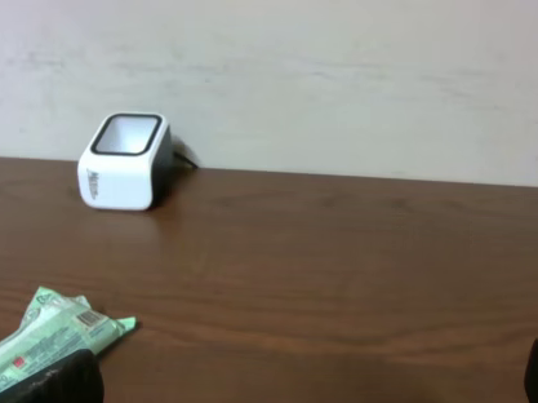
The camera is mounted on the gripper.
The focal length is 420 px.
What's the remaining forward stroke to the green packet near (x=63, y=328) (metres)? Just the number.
0.165
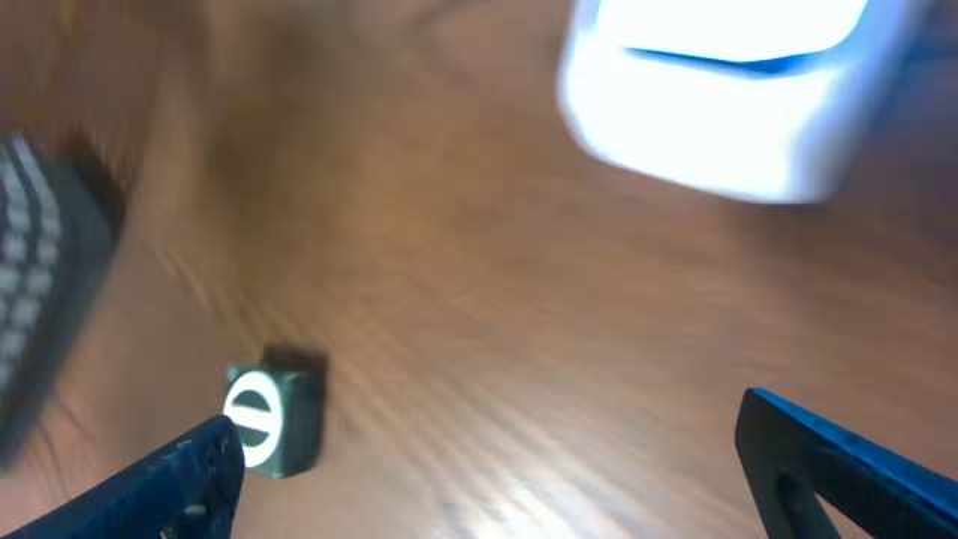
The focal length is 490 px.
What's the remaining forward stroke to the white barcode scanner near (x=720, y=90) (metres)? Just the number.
0.089
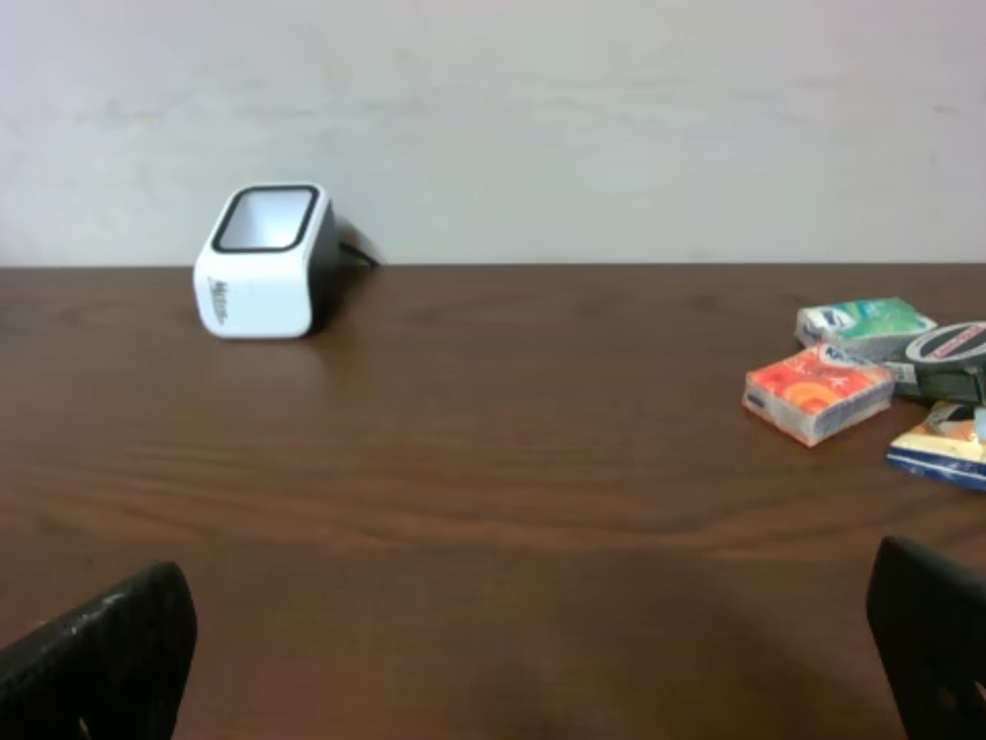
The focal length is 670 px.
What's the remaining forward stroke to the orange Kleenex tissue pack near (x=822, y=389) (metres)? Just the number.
0.269
